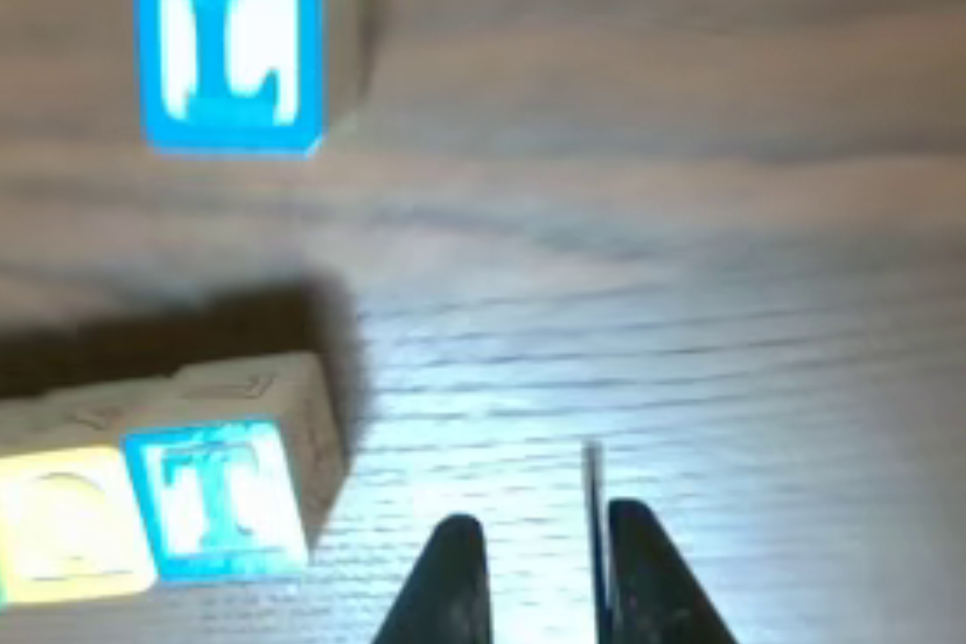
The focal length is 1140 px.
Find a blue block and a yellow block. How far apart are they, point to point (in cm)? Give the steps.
Blue block: at (211, 470), depth ≈ 20.5 cm
Yellow block: at (71, 547), depth ≈ 21.2 cm
Offset in the image plane ≈ 3.3 cm
Depth offset = 21.2 - 20.5 = 0.7 cm
Total distance = sqrt(offset in the image plane^2 + depth offset^2) = sqrt(3.3^2 + 0.7^2) = 3.4 cm
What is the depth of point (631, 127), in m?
0.214
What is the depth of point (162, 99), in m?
0.189
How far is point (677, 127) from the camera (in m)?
0.213
